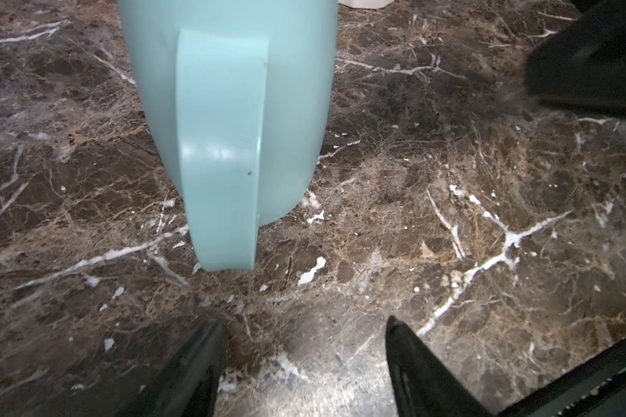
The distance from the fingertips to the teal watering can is 3.8 in.
